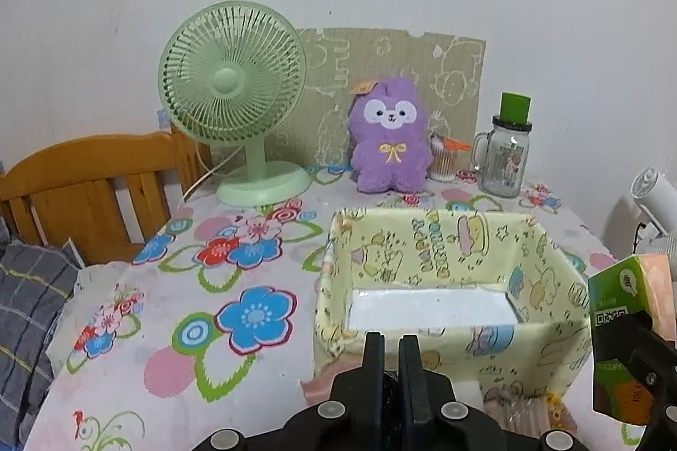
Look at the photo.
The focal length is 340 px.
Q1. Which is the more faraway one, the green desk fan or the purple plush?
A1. the purple plush

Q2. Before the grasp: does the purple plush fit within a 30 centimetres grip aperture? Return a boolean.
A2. true

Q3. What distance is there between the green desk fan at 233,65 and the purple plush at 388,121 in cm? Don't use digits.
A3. twenty-seven centimetres

